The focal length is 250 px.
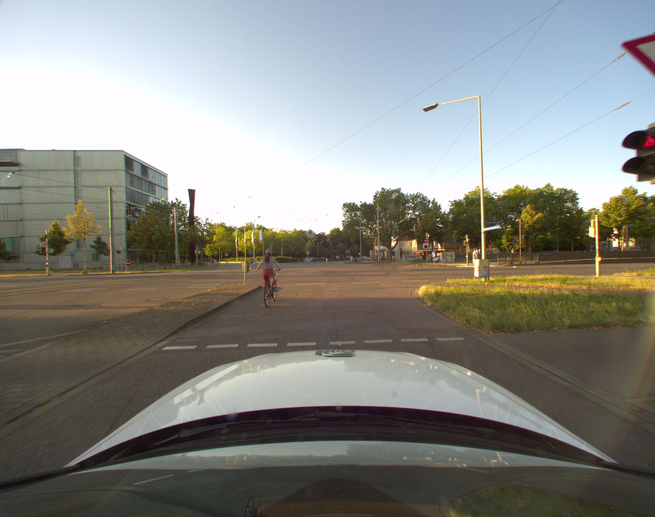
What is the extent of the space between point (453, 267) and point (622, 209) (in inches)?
754

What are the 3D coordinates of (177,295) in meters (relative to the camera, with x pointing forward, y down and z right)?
(10.43, 1.60, -6.57)

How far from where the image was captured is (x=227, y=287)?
11197 millimetres

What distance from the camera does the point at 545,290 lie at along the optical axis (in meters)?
8.74

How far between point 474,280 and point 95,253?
7389 cm

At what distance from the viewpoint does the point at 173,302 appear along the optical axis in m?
7.74

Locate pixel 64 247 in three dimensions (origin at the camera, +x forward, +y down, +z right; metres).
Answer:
(34.83, -1.40, -38.00)

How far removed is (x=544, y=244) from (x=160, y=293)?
90.4m

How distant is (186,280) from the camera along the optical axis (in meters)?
16.0

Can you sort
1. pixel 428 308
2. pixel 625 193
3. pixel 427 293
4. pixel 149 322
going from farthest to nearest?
pixel 625 193 > pixel 427 293 > pixel 428 308 > pixel 149 322

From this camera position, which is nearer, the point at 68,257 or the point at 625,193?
the point at 625,193

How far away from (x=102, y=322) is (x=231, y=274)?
15308 mm

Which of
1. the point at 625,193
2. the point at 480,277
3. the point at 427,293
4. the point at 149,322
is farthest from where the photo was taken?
the point at 625,193

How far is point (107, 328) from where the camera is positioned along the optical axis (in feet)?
16.5

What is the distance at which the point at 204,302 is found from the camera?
766 centimetres

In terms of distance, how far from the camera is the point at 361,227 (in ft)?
179

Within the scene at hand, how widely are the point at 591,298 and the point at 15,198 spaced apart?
301 ft

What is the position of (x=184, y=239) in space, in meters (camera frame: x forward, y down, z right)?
(49.22, -3.41, -29.62)

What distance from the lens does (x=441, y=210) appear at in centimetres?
4901

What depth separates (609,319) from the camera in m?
4.92

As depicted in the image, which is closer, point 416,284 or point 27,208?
point 416,284

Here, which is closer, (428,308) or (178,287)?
(428,308)

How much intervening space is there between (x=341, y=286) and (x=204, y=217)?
155ft
